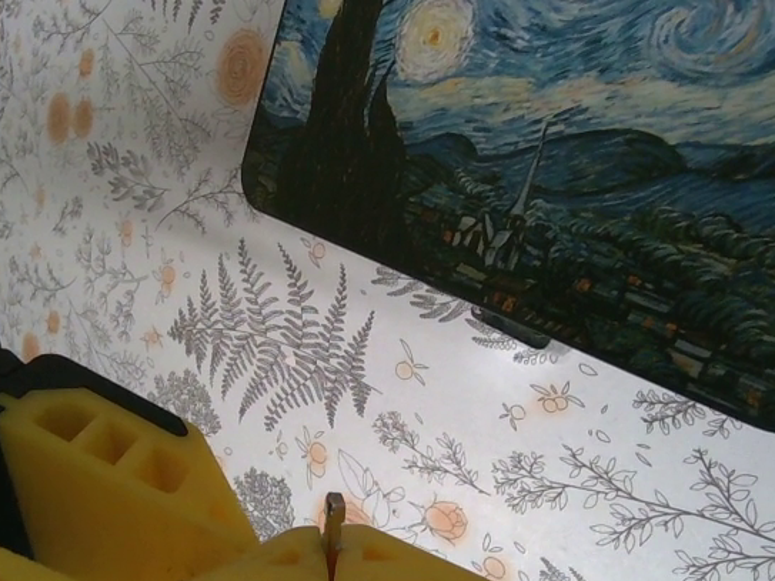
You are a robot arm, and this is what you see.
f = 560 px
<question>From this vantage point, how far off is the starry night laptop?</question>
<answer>About 120 mm</answer>
